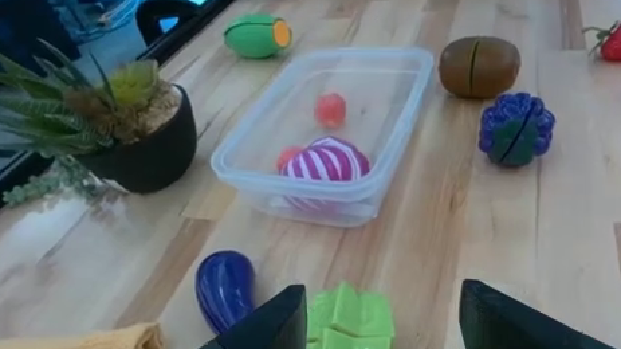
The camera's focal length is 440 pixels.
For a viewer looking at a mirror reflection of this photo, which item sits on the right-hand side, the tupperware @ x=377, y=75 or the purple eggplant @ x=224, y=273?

the purple eggplant

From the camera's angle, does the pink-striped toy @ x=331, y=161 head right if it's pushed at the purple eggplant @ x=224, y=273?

no

